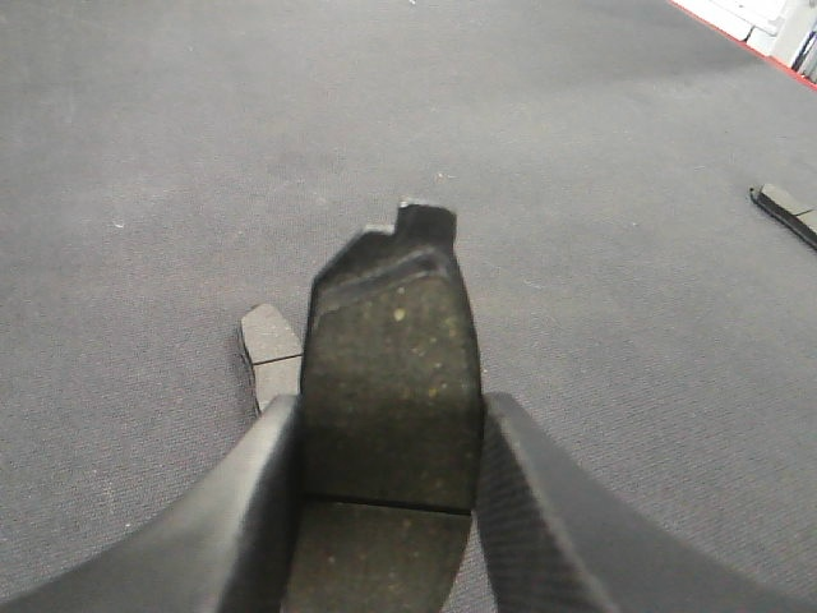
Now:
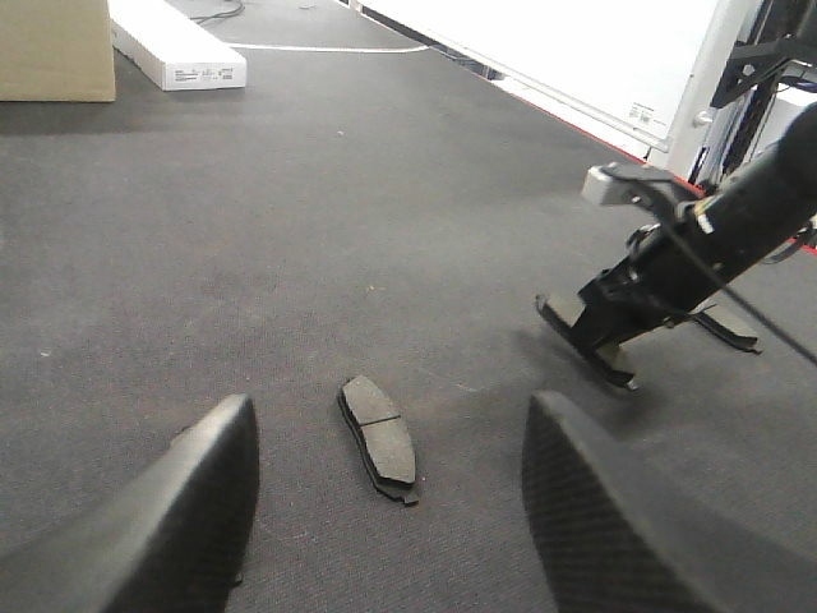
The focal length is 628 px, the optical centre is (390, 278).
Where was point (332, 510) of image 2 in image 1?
hidden
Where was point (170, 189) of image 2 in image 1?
[235, 60]
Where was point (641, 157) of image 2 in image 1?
[741, 39]
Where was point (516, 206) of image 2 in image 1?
[600, 91]
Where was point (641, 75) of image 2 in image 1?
out of view
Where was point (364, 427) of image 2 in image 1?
hidden
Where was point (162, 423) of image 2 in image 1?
[233, 300]
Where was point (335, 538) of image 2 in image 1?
hidden
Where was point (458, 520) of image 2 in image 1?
hidden
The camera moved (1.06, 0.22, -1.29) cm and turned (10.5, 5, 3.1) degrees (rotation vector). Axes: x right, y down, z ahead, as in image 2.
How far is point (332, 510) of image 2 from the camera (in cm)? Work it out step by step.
In image 1: hidden, so can't triangulate
Depth: about 39.1 cm
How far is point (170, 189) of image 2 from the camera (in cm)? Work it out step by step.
In image 1: (235, 60)
Lens distortion: small
Corrected for the turn = (235, 60) rotated by (-10.5, -5, -3.1) degrees = (175, 188)
Disparity in x = 175 - 170 = 5 px, too small to triangulate
Depth: about 71.7 cm
